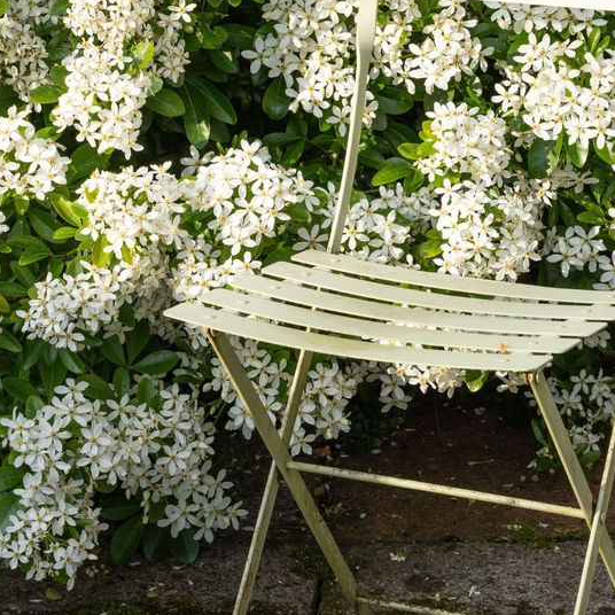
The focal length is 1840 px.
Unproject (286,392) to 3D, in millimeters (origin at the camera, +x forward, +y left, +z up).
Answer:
(3346, 38, -154)

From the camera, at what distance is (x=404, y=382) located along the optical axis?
3.69m

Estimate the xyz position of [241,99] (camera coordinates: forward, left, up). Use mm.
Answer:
(3575, 129, 407)

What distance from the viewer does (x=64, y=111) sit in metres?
3.24

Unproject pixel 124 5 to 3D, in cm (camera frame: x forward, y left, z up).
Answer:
(323, 32, 53)

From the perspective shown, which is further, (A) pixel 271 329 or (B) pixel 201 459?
(B) pixel 201 459

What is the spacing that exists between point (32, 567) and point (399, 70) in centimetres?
110

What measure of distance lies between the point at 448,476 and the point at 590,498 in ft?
3.45

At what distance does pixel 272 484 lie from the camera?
296 cm

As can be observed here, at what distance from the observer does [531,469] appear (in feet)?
12.4

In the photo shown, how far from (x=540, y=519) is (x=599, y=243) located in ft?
1.88

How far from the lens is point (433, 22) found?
340 centimetres

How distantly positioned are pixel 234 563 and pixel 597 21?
121cm

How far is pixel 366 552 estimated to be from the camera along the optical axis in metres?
3.49

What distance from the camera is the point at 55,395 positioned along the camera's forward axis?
320 centimetres

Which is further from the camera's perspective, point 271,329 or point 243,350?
point 243,350

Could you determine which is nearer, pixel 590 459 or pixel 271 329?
pixel 271 329

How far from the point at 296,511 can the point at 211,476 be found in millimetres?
182

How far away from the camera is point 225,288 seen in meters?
2.85

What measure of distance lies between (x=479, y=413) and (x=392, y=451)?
244 millimetres

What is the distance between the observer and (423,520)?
361 cm
